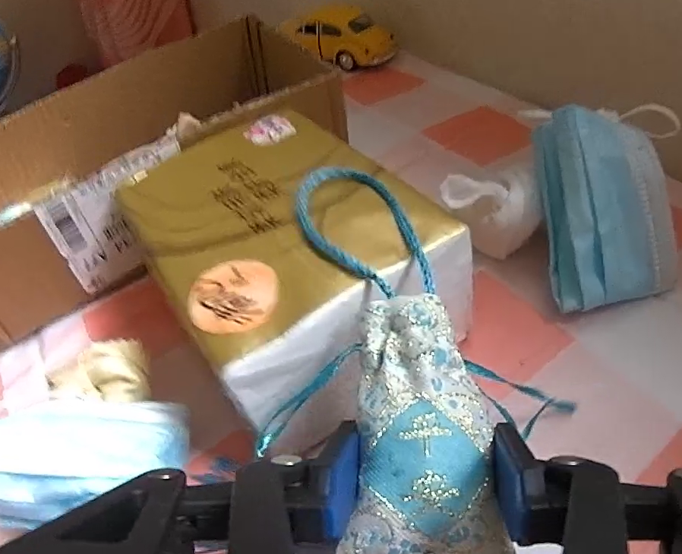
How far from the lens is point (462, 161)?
1.024 feet

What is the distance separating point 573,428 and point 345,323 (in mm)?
91

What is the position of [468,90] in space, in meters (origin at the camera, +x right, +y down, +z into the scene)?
(0.087, -0.133, 0.380)

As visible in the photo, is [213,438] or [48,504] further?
[213,438]

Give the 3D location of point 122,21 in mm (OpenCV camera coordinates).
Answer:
(-343, -384, 754)

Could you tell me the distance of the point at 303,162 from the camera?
0.224 metres

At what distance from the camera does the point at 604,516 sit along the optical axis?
0.246ft

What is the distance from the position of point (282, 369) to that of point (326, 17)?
0.354m

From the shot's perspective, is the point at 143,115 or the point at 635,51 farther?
the point at 143,115

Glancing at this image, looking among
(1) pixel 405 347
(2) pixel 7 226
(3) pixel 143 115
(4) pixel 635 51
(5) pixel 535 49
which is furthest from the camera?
(3) pixel 143 115

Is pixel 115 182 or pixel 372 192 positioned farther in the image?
pixel 115 182

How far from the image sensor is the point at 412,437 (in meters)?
0.133

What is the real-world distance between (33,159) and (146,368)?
208mm

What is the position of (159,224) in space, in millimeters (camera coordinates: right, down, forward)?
(-71, -20, 212)

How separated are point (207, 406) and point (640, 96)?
283mm

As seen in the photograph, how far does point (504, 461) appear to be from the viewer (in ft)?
0.384

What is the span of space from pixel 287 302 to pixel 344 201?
0.158 feet

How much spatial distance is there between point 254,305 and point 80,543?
0.109m

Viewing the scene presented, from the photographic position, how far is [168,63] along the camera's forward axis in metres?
0.352

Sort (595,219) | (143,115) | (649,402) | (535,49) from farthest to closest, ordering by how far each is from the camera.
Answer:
(143,115) > (535,49) > (595,219) > (649,402)

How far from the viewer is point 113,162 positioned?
0.368 meters

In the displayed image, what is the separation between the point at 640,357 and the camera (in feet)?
0.654

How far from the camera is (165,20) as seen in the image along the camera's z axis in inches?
31.67
